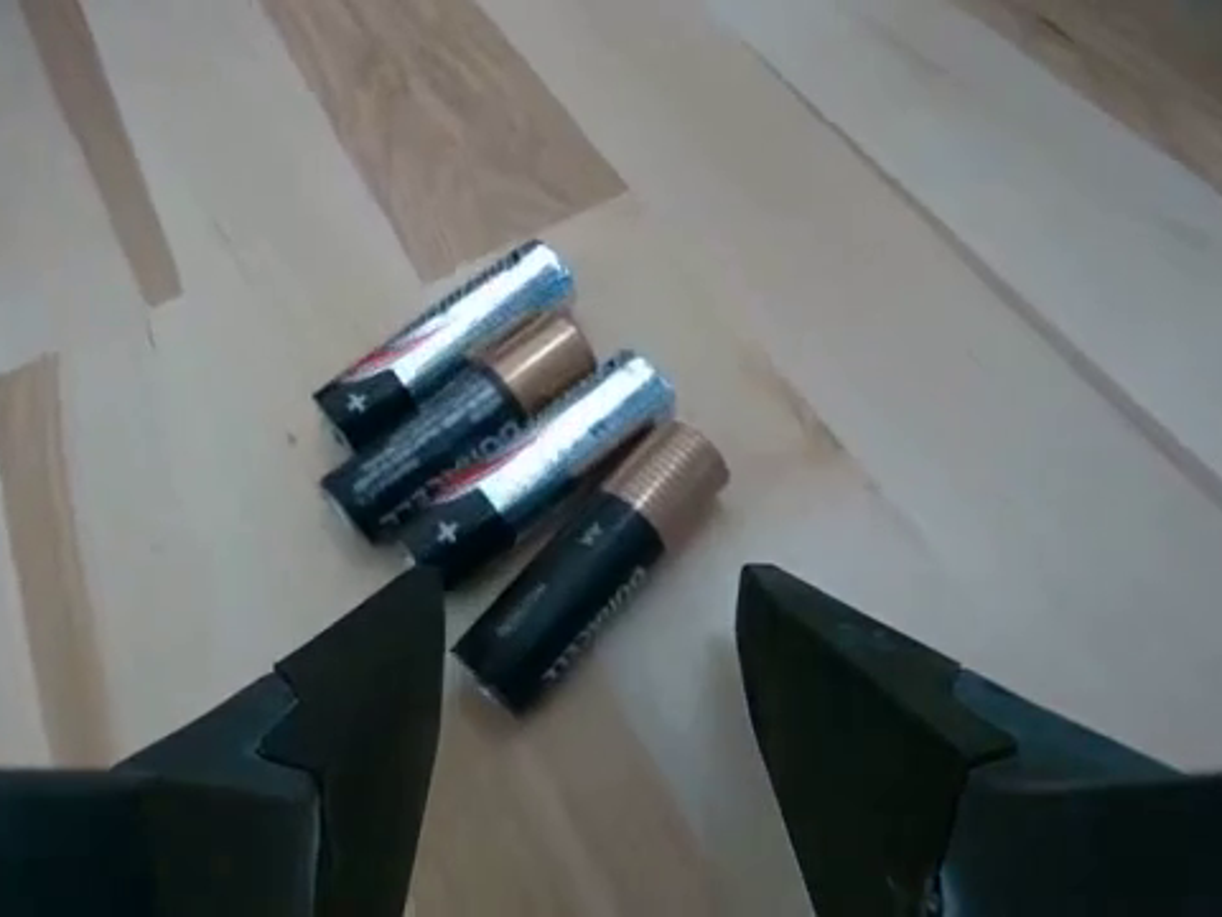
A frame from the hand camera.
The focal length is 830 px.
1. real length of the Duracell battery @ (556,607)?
50 mm
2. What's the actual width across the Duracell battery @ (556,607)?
14 mm
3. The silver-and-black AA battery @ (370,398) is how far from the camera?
137 mm
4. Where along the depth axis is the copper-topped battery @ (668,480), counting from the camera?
124 mm
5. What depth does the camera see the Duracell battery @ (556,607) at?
116 mm
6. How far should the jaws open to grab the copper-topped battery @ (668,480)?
14 mm
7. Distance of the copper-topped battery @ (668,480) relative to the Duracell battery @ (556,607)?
26 mm
